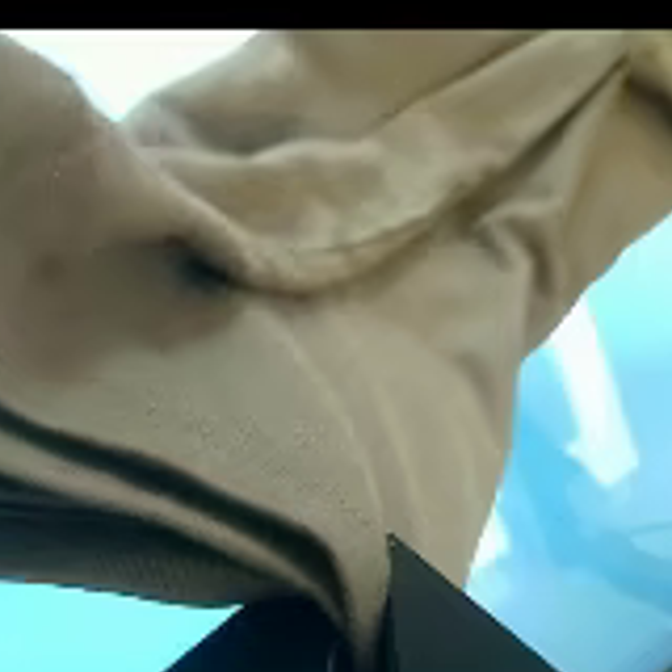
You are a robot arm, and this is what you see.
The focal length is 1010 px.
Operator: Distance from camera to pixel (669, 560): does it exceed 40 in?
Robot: No
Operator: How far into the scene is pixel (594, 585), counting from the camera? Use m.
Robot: 0.472 m
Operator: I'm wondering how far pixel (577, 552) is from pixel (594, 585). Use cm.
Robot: 2.0 cm
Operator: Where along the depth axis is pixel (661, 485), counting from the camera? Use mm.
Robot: 499 mm
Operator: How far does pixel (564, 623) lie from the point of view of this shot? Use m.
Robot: 0.459 m
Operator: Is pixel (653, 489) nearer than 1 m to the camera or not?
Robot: Yes
